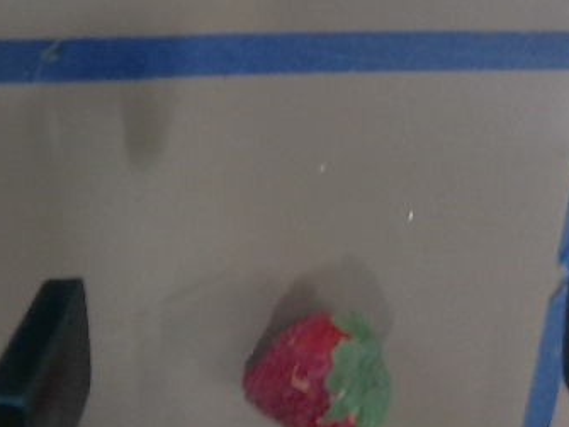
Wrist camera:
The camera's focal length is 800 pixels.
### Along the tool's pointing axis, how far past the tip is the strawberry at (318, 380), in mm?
21

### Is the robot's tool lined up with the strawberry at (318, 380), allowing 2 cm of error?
no

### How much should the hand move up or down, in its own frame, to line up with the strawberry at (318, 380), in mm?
down 31

